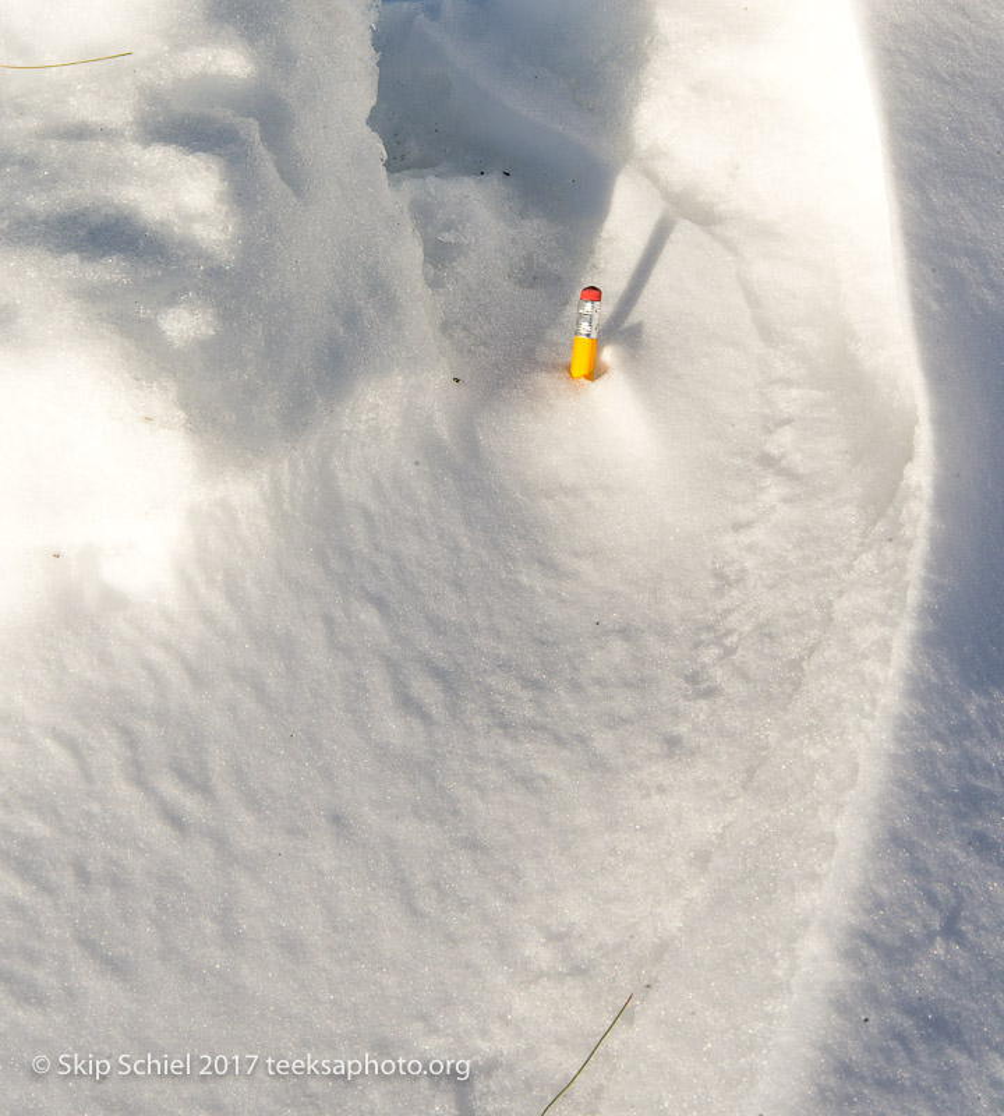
- Could you tell me the width of the yellow wooden pencil barrel at <586, 334>? Use a full sentence.
- The true width of the yellow wooden pencil barrel at <586, 334> is 0.6 cm.
- What distance is the yellow wooden pencil barrel at <586, 334> from the camera at? Use a full sentence.
- The yellow wooden pencil barrel at <586, 334> sits 31.6 cm from the camera.
